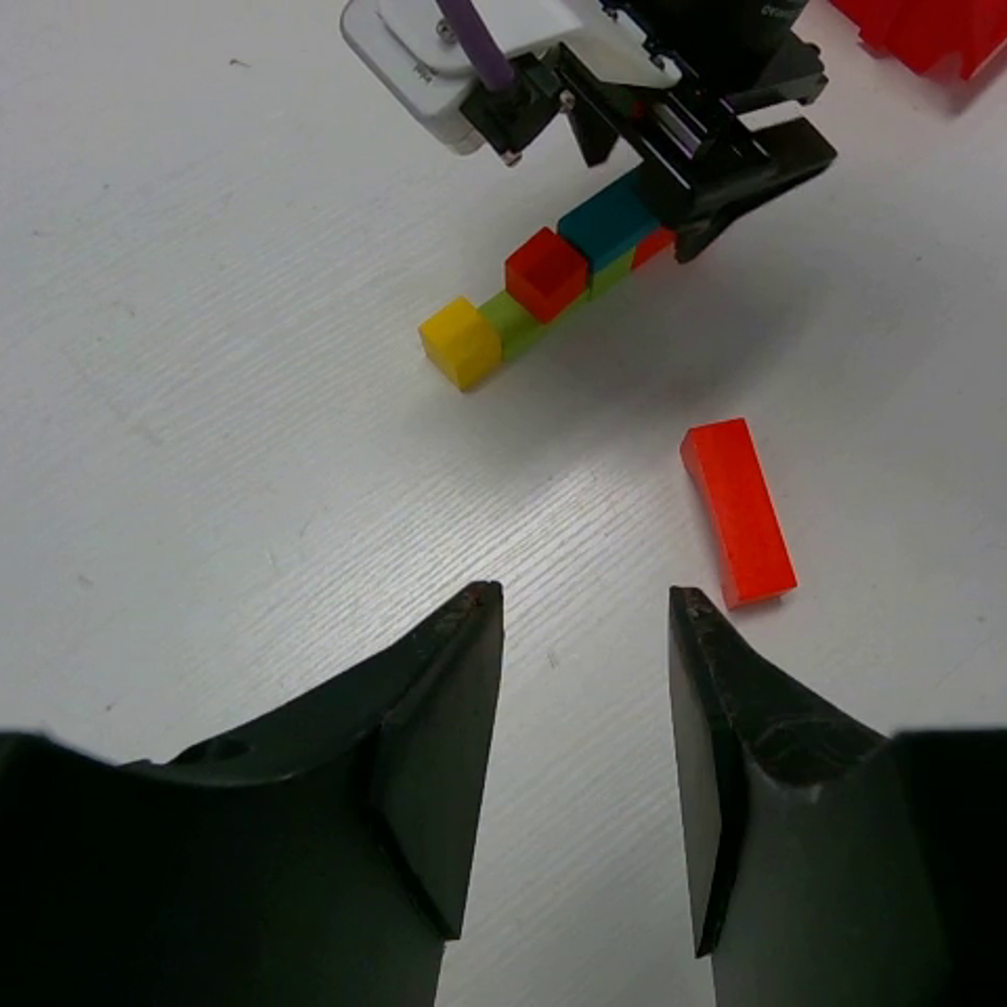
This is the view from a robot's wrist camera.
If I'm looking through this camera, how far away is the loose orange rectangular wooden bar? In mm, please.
338 mm.

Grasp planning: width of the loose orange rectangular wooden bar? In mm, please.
29 mm.

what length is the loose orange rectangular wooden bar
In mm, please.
78 mm.

